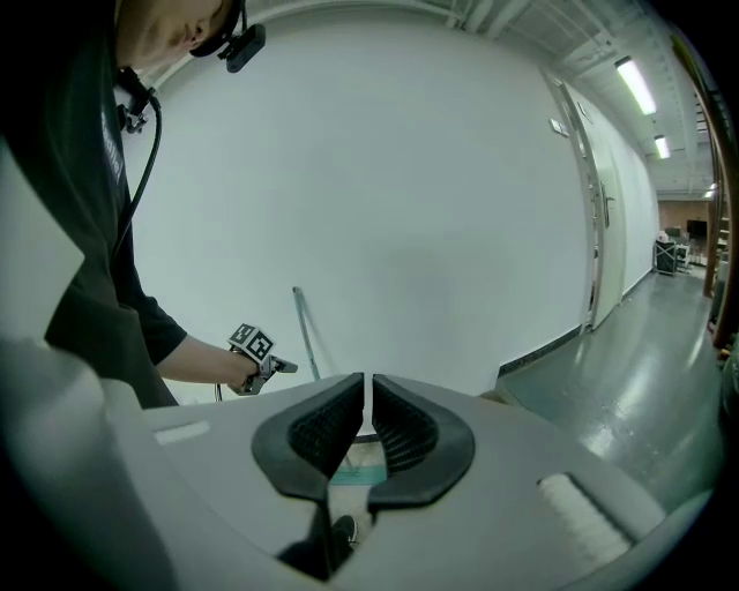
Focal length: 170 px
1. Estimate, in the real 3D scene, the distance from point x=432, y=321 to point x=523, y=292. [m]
roughly 0.525 m
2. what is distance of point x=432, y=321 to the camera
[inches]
About 28.3 in from the camera.
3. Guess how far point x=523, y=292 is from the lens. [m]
It's about 0.720 m away.
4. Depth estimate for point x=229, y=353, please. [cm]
30.1 cm, roughly.
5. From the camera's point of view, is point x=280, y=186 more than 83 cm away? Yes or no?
No.
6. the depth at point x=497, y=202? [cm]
Around 63.6 cm.
